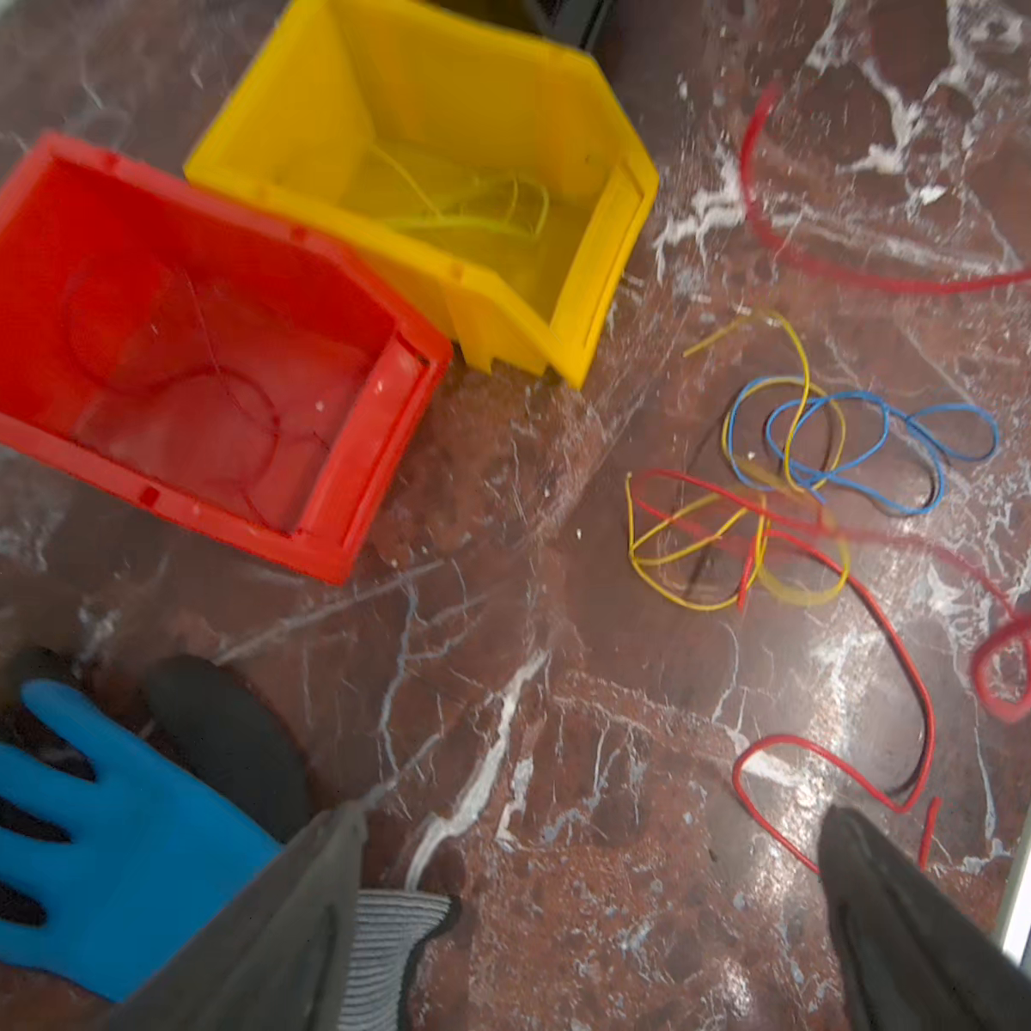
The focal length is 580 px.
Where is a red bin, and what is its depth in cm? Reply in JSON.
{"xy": [140, 331], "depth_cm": 30.7}
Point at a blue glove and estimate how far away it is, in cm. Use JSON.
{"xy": [163, 850], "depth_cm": 22.6}
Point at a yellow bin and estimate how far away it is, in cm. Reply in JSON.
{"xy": [427, 134], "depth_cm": 32.9}
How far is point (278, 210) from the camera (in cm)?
23.9
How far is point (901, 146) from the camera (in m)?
0.351
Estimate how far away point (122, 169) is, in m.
0.243
